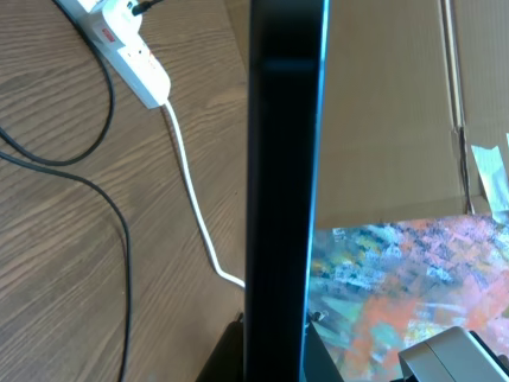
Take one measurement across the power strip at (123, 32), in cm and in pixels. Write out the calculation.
Real size ≈ 6.7 cm
Edge pixels: (101, 53), (141, 18)
Size in the image = sqrt((141 - 101)^2 + (53 - 18)^2) = 53 px
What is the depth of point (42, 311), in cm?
36.8
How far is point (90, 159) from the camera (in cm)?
44.9
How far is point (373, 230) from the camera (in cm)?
104.1
